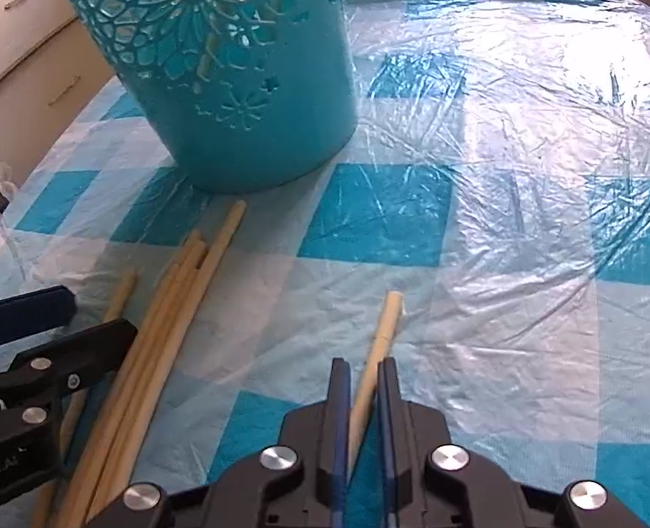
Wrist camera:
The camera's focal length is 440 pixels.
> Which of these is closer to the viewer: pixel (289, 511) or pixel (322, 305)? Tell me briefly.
The nearer one is pixel (289, 511).
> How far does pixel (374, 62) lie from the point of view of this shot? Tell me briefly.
Approximately 256 millimeters.
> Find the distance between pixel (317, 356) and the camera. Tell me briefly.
Estimated at 141 millimeters.
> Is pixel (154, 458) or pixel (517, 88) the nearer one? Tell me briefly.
Looks like pixel (154, 458).
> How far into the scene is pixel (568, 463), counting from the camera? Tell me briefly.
The depth is 97 millimeters.
